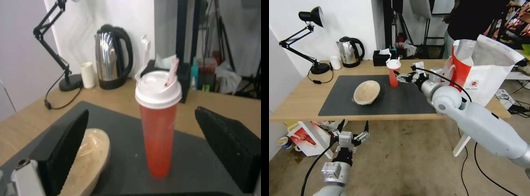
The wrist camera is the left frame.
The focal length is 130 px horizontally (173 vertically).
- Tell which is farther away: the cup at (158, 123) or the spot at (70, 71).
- The spot at (70, 71)
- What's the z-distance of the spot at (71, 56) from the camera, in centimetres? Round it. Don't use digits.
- One hundred one centimetres
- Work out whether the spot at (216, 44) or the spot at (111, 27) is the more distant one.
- The spot at (216, 44)
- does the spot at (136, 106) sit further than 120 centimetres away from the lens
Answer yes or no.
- No
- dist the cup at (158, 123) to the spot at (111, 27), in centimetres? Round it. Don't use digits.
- Fifty-one centimetres
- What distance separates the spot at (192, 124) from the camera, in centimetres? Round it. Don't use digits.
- Forty-six centimetres
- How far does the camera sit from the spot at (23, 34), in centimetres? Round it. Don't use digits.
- Ninety centimetres
